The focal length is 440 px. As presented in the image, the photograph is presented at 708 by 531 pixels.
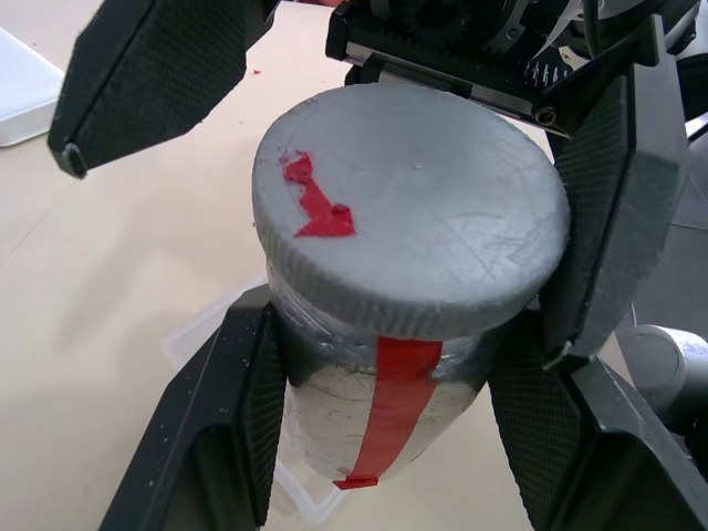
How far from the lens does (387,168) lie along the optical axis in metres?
0.063

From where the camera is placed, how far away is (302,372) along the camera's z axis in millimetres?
77

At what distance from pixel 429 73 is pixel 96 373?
20.5 cm

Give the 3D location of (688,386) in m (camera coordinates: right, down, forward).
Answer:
(0.258, 0.092, 0.329)

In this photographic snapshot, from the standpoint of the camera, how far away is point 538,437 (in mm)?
69

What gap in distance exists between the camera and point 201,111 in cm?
8.2

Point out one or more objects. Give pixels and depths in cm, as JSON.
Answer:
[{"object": "silvery jar", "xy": [376, 430], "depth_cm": 8.3}]

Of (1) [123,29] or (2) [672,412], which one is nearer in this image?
(1) [123,29]

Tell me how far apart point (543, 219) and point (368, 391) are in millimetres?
37

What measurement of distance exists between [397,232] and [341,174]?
1.2 centimetres

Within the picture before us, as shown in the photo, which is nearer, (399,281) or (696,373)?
(399,281)

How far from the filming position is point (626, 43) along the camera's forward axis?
0.079 m

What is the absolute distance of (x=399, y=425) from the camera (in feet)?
0.269

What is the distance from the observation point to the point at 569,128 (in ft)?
0.319

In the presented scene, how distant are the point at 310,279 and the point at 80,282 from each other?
0.247 metres

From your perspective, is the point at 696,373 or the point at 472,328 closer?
the point at 472,328

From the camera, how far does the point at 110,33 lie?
62 millimetres

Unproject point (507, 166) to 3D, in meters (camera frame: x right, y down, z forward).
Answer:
(0.023, -0.015, 0.066)
